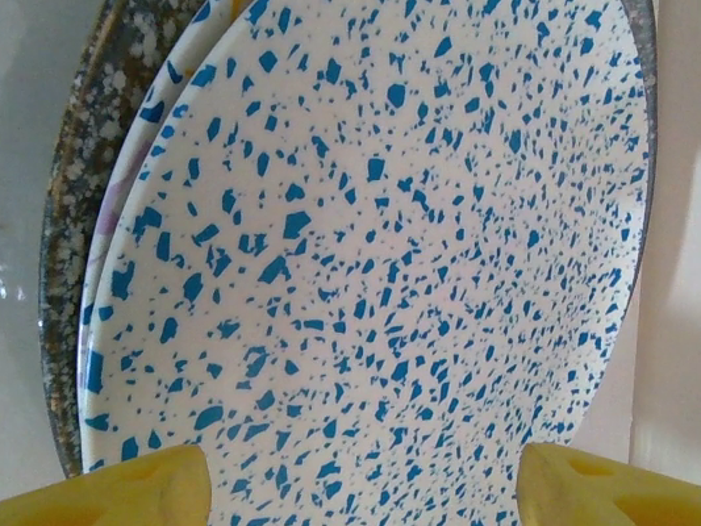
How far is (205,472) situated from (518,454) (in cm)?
19.1

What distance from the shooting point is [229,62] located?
0.319 ft

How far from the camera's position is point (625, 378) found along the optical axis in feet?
1.32

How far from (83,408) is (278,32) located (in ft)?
0.27

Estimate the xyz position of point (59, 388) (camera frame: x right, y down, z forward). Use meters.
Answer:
(-0.054, 0.024, 0.096)

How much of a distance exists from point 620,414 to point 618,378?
51mm

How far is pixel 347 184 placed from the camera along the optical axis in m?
0.13

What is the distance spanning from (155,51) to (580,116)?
0.16m

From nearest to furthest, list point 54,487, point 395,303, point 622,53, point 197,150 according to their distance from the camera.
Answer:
1. point 54,487
2. point 197,150
3. point 395,303
4. point 622,53

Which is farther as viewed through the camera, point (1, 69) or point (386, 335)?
point (386, 335)

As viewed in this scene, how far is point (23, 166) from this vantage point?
11.0 cm

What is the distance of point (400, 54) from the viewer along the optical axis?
0.13 meters

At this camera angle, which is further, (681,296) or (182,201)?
(681,296)

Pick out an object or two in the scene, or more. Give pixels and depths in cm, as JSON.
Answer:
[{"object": "blue-speckled white plate", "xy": [380, 225], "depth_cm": 14.3}]

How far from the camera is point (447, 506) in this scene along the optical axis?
21.1cm

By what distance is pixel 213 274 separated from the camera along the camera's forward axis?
0.367 ft

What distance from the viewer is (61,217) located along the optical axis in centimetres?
8.9

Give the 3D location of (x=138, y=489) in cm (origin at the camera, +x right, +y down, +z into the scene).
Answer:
(-3.0, 3.3, 7.3)
